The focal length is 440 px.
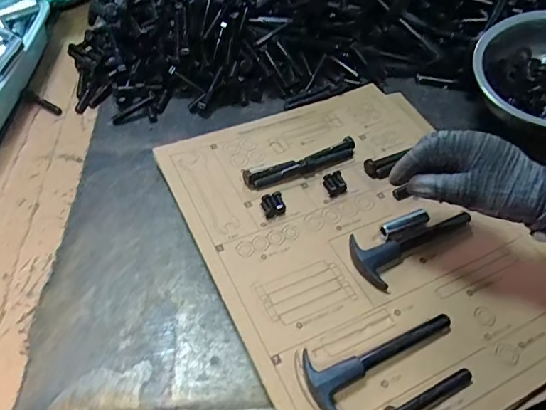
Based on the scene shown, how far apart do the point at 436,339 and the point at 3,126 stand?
21.12 inches

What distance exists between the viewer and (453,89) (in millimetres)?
615

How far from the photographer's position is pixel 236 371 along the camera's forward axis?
0.355m

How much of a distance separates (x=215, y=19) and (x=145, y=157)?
0.200m

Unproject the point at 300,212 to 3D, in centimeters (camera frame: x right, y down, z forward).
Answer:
(2.8, 0.8, 44.8)

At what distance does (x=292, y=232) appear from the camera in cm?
43.0

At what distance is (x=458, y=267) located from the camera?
16.27 inches

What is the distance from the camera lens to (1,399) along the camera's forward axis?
1.119ft

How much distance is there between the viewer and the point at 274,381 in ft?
1.095

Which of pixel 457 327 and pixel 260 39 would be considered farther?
pixel 260 39

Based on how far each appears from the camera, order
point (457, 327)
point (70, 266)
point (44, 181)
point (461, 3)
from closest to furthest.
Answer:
point (457, 327)
point (70, 266)
point (44, 181)
point (461, 3)

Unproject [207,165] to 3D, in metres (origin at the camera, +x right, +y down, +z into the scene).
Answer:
(-0.072, -0.043, 0.484)

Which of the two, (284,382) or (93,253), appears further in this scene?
(93,253)

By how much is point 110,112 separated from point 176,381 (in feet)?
1.158

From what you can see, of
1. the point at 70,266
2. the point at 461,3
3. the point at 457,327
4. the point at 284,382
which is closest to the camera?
the point at 284,382

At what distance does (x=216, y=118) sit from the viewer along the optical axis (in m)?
0.562

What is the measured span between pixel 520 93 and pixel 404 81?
0.497ft

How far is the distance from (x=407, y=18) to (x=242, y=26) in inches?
9.30

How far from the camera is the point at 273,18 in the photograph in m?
0.590

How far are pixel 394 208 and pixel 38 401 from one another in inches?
14.17

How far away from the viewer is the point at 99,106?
561 mm

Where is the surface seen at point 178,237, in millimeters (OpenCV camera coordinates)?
(-94, 32, 440)

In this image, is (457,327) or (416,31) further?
(416,31)
